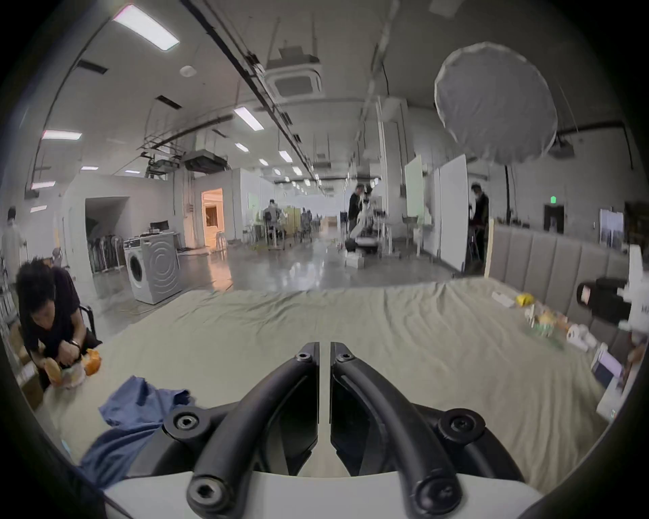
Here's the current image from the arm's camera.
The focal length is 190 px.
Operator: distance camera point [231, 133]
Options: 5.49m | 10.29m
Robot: 5.49m
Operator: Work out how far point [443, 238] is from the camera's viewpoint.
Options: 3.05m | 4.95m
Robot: 3.05m
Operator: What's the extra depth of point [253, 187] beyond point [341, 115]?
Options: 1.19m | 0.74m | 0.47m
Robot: 1.19m
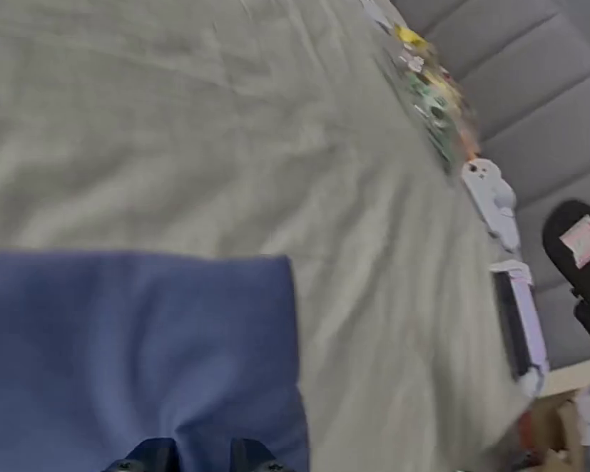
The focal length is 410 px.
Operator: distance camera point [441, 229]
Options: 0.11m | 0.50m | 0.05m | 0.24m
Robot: 0.50m
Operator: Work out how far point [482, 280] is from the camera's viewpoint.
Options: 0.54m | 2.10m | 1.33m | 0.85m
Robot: 0.54m
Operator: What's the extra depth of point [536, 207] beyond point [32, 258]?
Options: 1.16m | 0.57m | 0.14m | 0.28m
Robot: 0.57m
